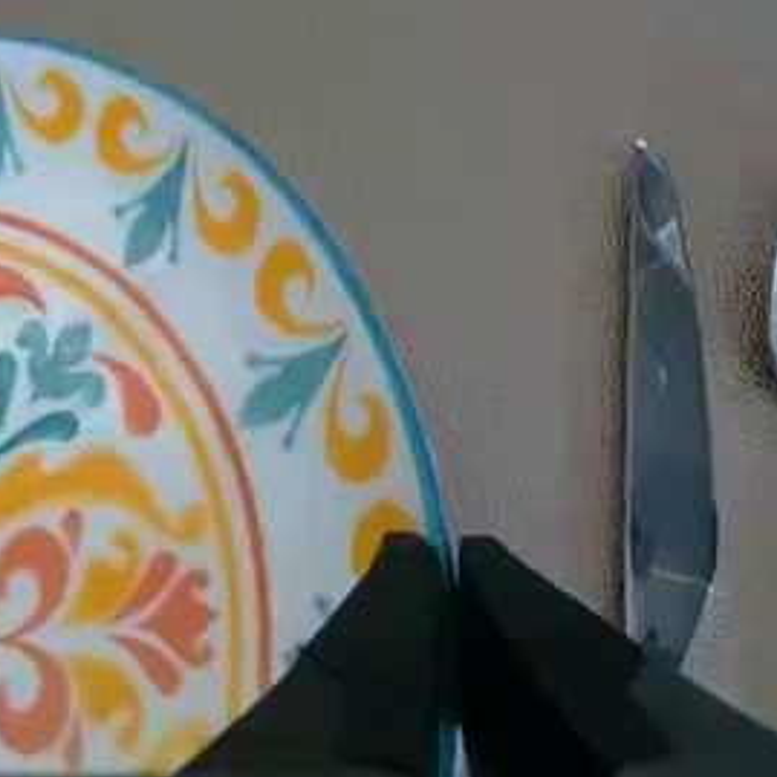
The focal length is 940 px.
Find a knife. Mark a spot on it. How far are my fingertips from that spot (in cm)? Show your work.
Where the fingertips would meet: at (459, 578), depth ≈ 10.9 cm
Knife: at (668, 532), depth ≈ 17.2 cm
Ahead = object depth − fingertip depth = 17.2 − 10.9 = 6.3 cm
Right of the fingertips ≈ 4.5 cm
Down from the fingertips ≈ 0.2 cm
Distance = √(ahead² + right² + down²) = √(6.3² + 4.5² + 0.2²) = 7.7 cm
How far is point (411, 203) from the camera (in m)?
0.189
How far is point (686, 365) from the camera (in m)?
0.179
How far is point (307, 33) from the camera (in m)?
0.199
